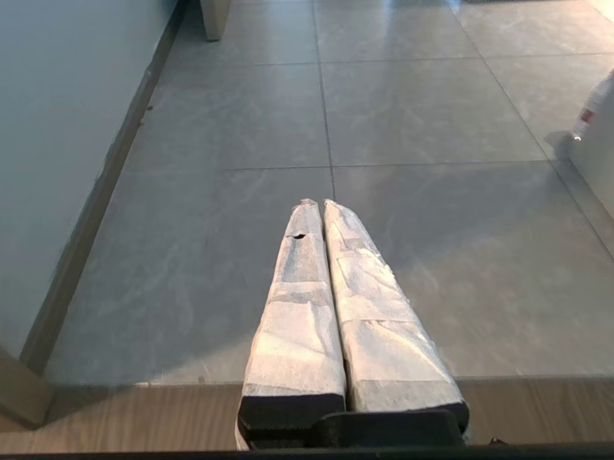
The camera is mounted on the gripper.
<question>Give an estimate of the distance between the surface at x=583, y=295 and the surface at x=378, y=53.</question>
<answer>4 ft</answer>
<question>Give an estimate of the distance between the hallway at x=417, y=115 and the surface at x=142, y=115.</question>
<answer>3 ft</answer>
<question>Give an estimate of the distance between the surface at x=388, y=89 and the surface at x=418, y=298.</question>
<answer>3 ft</answer>
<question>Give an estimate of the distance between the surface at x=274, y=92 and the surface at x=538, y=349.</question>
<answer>4 ft</answer>
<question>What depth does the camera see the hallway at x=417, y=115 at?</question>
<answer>4 ft</answer>
